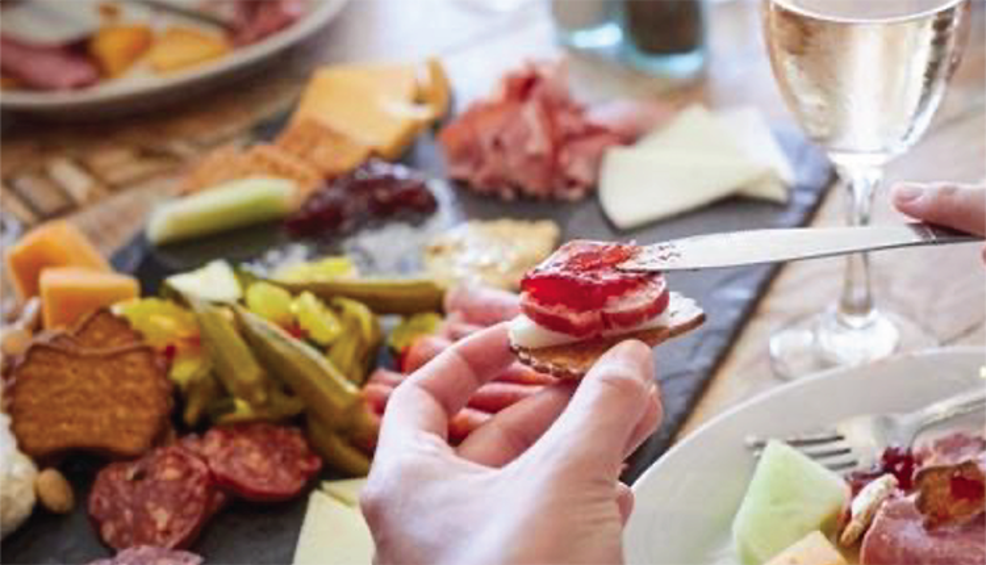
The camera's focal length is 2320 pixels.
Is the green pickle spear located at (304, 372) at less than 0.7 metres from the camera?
no
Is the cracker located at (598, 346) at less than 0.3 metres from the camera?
no
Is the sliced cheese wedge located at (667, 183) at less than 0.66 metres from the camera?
no
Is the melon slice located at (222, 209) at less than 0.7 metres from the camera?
no
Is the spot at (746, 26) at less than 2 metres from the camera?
yes
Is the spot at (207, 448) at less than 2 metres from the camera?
yes
